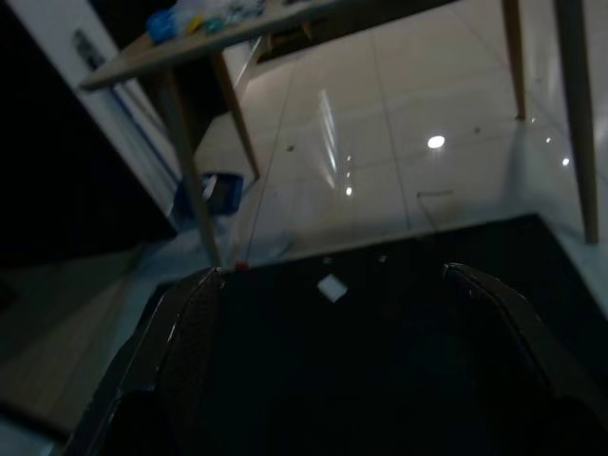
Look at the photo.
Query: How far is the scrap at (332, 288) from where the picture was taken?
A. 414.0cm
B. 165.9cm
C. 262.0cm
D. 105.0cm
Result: D
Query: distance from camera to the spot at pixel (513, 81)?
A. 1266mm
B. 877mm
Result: A
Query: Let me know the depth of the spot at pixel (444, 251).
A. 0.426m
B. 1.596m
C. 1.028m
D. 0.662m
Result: C
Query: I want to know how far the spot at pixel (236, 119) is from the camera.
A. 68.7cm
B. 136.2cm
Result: B
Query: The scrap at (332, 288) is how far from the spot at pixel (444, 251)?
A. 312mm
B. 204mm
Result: A
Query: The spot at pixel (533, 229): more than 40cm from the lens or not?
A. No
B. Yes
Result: B
